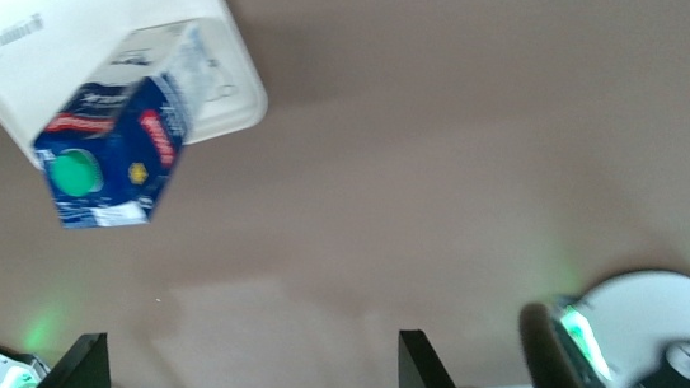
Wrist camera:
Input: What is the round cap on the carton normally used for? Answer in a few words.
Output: Closing and opening the carton
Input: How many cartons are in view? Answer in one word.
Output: One
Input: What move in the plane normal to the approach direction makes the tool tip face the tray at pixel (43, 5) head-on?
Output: Left 0.221 metres / up 0.172 metres
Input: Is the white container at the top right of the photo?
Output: No, the white container is at the top left.
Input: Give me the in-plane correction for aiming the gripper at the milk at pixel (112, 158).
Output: Left 0.103 metres / up 0.042 metres
